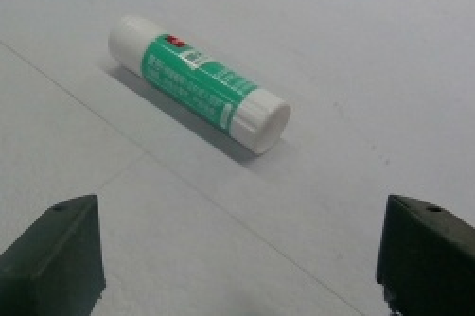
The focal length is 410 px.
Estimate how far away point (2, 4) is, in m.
0.258
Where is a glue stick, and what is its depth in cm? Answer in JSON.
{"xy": [239, 106], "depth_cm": 17.3}
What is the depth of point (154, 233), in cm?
16.3
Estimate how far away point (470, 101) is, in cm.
21.3
